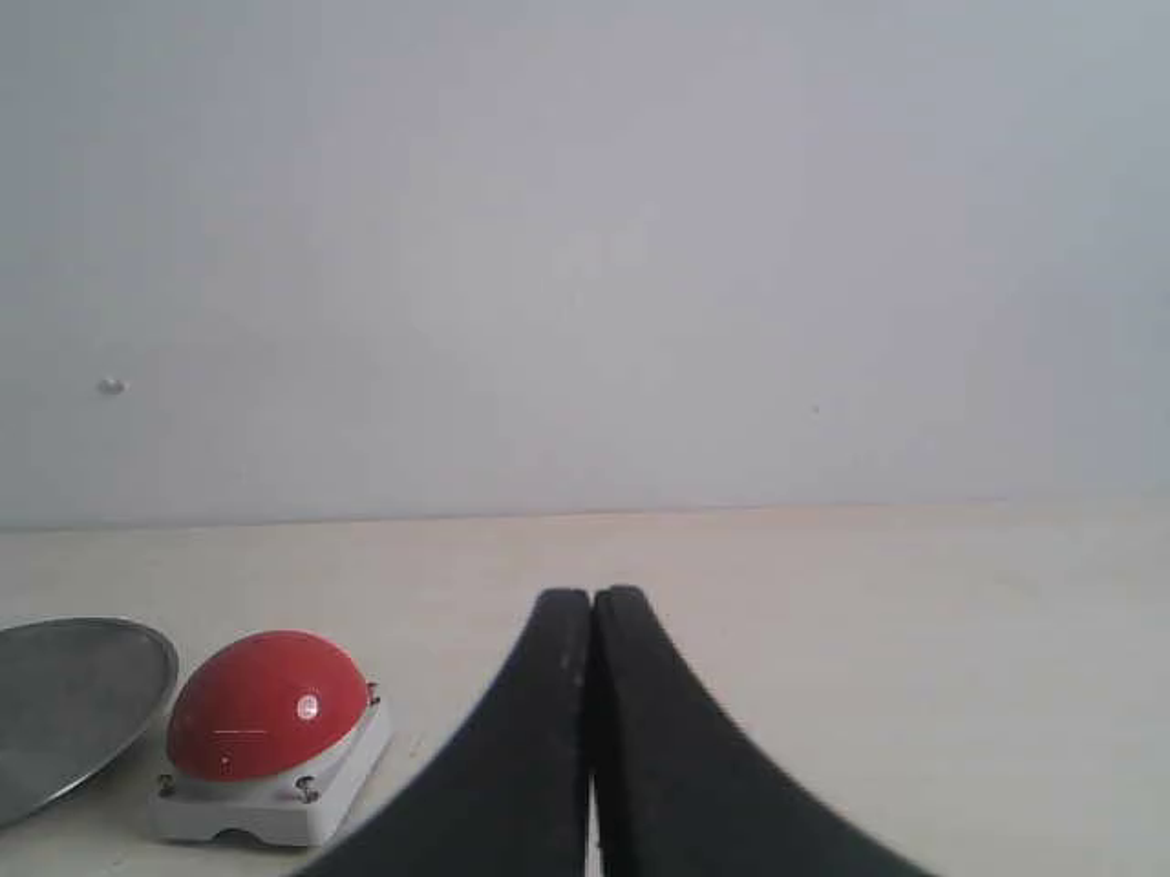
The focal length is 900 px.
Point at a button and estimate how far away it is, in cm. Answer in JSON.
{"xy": [269, 704], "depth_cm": 40.2}
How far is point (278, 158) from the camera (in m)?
0.634
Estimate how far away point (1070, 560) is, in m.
0.593
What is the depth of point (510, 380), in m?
0.682
